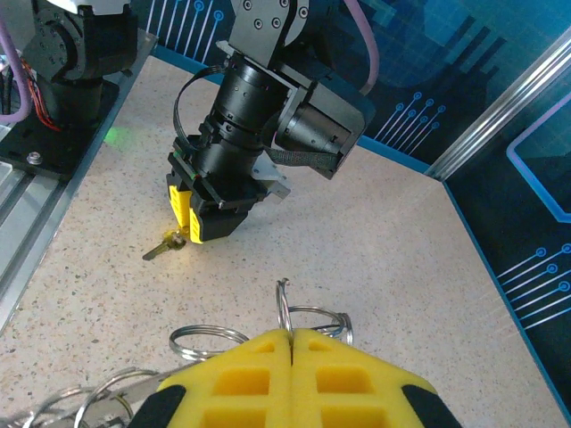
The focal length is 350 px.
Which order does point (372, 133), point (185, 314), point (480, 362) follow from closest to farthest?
1. point (185, 314)
2. point (480, 362)
3. point (372, 133)

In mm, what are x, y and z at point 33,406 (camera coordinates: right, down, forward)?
(-178, 132, 243)

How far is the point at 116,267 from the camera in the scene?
13.18 inches

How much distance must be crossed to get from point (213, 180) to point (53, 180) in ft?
0.604

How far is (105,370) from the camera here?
27.7 cm

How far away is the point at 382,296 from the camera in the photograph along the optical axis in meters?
0.488

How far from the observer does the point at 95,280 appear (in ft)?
1.042

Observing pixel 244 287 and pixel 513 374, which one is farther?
pixel 513 374

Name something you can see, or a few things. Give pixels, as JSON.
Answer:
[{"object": "large silvery wire keyring", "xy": [202, 340]}]

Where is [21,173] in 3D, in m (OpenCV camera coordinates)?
(-0.268, -0.045, 0.350)

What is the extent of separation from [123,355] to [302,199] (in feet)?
1.094

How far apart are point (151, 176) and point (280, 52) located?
25.3 cm

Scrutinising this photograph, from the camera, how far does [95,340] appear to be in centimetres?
28.7

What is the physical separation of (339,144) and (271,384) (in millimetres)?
221

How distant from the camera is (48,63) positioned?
12.89 inches

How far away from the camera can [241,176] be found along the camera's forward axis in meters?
0.332

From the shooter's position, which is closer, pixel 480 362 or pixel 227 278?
pixel 227 278

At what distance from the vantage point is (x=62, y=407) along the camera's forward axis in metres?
0.250
